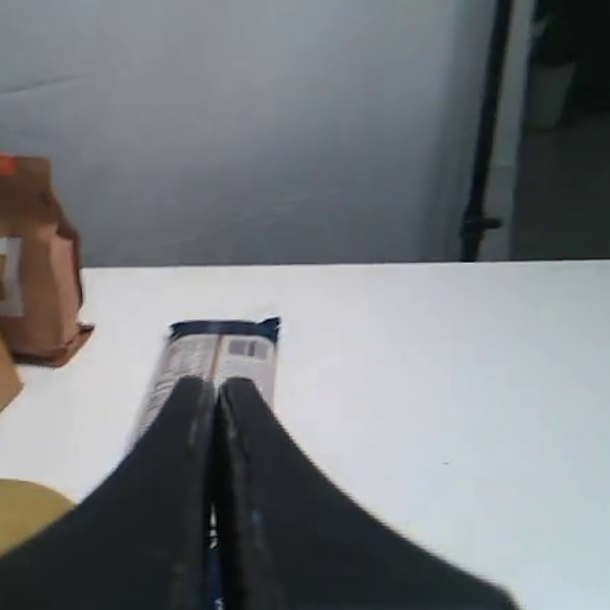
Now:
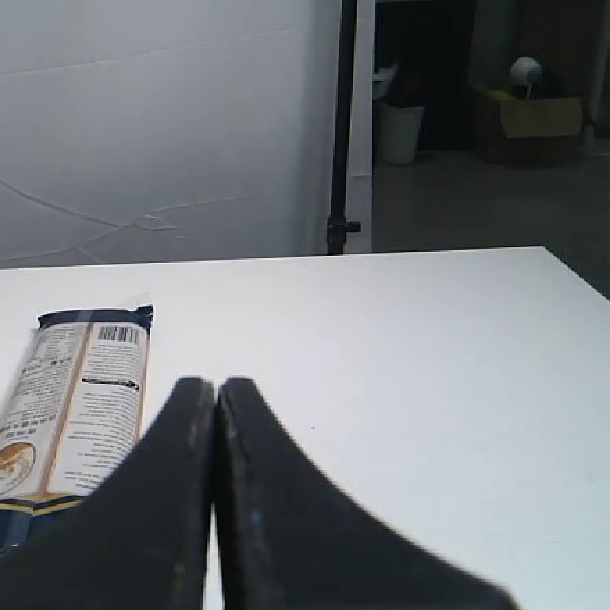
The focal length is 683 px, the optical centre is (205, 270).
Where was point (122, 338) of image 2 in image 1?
[251, 353]
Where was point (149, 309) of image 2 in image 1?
[276, 321]
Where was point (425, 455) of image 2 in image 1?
[573, 508]
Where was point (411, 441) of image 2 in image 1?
[558, 491]
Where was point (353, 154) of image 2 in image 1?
[498, 144]
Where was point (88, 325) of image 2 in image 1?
[218, 338]
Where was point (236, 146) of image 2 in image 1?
[370, 136]
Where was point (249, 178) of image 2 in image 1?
[381, 169]
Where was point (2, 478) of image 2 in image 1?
hidden
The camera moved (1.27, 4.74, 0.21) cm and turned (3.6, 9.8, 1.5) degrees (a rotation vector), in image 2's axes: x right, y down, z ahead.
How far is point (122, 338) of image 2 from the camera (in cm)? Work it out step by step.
In image 1: (251, 353)
Lens distortion: small
Corrected for the turn = (251, 353) rotated by (-3.6, -9.8, -1.5) degrees = (136, 398)
Shift in y = 398 − 338 = 60 px
Pixels from centre = 398 − 270 = 128 px
Depth = (focal length × move down − pixels from centre × move ahead) ÷ shift = (683 × 4.74 − 128 × 0.21) ÷ 60 = (3237.42 − 26.88) ÷ 60 = 3210.54 ÷ 60 = 53.5 cm
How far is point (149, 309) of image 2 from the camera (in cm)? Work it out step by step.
In image 1: (276, 321)
Lens distortion: small
Corrected for the turn = (276, 321) rotated by (-3.6, -9.8, -1.5) degrees = (161, 364)
Shift in y = 364 − 309 = 55 px
Pixels from centre = 364 − 270 = 94 px
Depth = (focal length × move down − pixels from centre × move ahead) ÷ shift = (683 × 4.74 − 94 × 0.21) ÷ 55 = (3237.42 − 19.74) ÷ 55 = 3217.68 ÷ 55 = 58.5 cm
